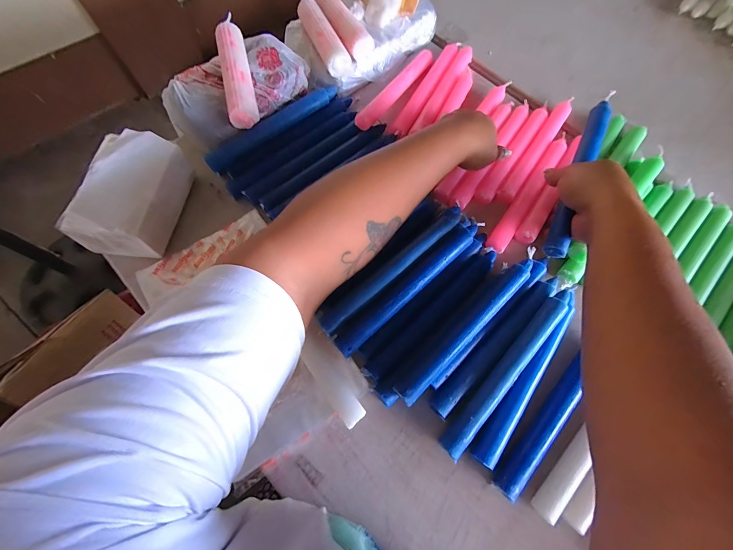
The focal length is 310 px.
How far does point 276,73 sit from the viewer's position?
405mm

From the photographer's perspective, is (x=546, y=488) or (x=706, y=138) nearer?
(x=546, y=488)

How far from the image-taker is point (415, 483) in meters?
0.301

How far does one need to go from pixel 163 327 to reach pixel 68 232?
0.917 ft

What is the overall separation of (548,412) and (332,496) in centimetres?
22.3

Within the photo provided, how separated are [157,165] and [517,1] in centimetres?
68.1

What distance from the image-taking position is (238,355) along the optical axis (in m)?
0.181

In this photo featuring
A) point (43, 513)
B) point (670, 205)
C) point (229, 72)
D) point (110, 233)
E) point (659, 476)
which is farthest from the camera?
point (670, 205)

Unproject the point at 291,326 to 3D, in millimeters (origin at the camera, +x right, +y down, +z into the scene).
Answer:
(-50, 35, 210)

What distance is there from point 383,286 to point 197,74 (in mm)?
368

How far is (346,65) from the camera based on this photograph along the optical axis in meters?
0.425

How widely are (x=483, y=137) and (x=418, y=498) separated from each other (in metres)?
0.362

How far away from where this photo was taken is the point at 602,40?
555mm

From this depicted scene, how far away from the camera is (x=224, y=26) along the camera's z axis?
393 mm

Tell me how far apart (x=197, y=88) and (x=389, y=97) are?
0.821 feet

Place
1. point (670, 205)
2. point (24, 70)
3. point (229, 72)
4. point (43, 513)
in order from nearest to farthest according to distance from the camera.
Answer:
1. point (43, 513)
2. point (229, 72)
3. point (670, 205)
4. point (24, 70)

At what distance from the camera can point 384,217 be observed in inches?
10.26

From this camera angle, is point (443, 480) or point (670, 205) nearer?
point (443, 480)

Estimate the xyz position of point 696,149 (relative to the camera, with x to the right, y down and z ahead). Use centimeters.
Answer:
(49.0, -18.7, 46.8)

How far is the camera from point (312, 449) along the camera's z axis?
0.310 m

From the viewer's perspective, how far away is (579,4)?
587 mm

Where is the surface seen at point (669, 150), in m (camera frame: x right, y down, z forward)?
(0.446, -0.183, 0.464)

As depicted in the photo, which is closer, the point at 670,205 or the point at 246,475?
the point at 246,475
